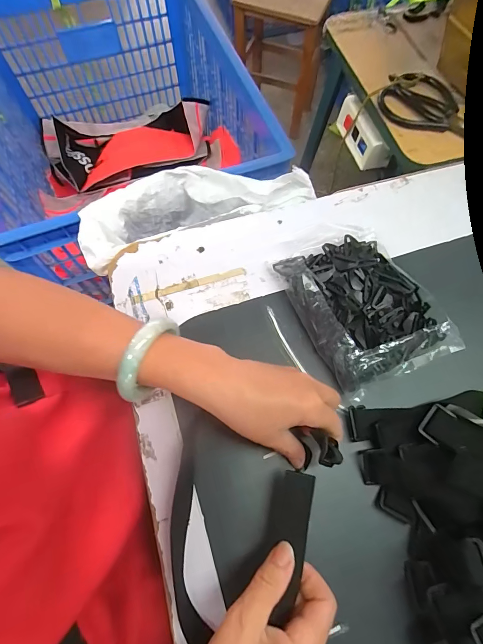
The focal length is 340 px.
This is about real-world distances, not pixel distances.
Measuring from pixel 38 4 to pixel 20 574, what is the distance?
4.126 feet

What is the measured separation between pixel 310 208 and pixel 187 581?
430mm

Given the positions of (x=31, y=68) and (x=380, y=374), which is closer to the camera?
(x=380, y=374)

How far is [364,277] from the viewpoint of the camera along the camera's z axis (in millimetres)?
366

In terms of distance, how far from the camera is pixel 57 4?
2.941 ft

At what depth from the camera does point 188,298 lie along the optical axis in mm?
383

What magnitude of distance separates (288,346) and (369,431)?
113 millimetres

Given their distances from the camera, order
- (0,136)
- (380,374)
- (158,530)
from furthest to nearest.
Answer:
1. (0,136)
2. (380,374)
3. (158,530)

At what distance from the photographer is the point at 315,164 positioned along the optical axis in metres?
1.417

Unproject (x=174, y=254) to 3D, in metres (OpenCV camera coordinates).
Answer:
(-0.080, -0.081, 0.404)

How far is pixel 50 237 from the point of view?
2.116 feet

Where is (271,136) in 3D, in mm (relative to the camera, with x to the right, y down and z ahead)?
(73, -459, 838)

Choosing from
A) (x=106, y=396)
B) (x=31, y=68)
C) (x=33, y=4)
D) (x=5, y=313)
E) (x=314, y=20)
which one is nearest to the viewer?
(x=5, y=313)

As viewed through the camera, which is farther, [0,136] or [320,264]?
[0,136]

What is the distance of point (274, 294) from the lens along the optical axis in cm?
38.7

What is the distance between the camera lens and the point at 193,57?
1.032m

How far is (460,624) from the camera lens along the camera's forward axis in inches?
9.33

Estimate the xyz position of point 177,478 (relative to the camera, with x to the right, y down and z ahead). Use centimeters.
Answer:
(-6.0, 14.7, 31.6)

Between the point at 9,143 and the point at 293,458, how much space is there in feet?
3.285

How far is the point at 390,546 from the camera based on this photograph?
0.300m

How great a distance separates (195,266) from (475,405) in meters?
0.313

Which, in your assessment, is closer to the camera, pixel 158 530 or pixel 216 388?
pixel 216 388

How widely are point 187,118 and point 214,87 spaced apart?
4.50 inches
